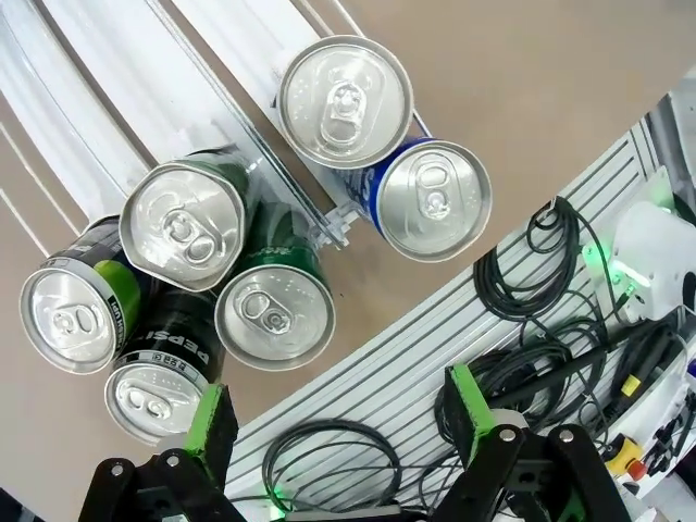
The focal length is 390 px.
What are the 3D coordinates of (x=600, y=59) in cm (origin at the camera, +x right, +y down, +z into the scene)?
(24.2, -19.4, 28.2)

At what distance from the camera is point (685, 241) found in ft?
1.306

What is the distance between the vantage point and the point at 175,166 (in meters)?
0.136

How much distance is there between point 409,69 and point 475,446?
257 millimetres

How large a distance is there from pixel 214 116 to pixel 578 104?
1.006 ft

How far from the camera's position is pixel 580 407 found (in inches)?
25.08

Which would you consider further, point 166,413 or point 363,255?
point 363,255

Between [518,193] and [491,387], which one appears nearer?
[518,193]

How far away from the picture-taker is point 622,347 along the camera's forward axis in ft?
2.015

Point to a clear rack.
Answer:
(121,76)

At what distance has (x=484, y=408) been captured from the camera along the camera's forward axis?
0.111 m

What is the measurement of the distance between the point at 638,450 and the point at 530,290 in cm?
48.6

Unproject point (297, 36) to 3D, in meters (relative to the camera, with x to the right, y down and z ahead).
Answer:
(-0.033, -0.157, 0.240)

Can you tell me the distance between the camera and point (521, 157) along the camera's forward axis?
303mm

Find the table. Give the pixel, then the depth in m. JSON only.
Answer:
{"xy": [544, 88], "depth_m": 0.285}

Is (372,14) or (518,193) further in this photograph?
(518,193)

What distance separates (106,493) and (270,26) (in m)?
0.274

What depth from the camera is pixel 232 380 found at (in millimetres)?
331

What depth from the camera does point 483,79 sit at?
276 millimetres
